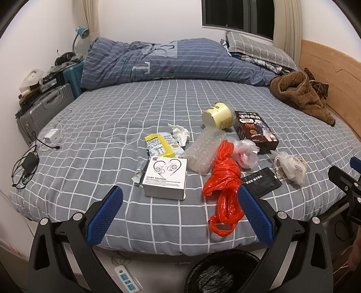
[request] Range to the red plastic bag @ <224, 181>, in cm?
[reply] Its depth is about 22.5cm.
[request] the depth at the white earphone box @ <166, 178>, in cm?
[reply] The camera is 23.4cm from the white earphone box @ <166, 178>.
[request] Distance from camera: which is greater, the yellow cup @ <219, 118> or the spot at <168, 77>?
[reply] The spot at <168, 77> is further.
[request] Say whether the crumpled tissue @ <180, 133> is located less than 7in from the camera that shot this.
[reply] no
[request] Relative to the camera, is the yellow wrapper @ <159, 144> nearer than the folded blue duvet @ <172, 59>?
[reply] yes
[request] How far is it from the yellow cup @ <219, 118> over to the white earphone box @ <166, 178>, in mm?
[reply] 222mm
